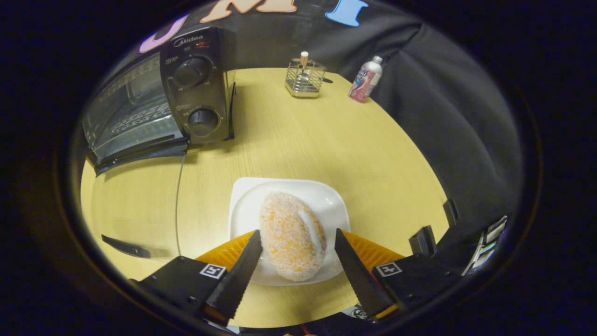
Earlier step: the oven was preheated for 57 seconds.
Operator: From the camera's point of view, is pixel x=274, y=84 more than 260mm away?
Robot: Yes
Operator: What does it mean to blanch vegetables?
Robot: Boil briefly, then cool in ice water.
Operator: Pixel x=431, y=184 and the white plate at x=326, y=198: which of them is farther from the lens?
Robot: pixel x=431, y=184
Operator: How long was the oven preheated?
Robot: The oven was preheated for 57 seconds.
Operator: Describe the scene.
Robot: A gripper reaches toward an oval, speckled orange-and-white item on a white plate, on a light wooden table. A black toaster oven stands at the left, with a small metal basket and a small bottle toward the back. Dark fabric and colorful letters are visible behind the table.
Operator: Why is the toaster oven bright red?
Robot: It isn't red; it's black.
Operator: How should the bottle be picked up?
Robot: Grip it gently around the middle of its body and keep it upright while lifting.
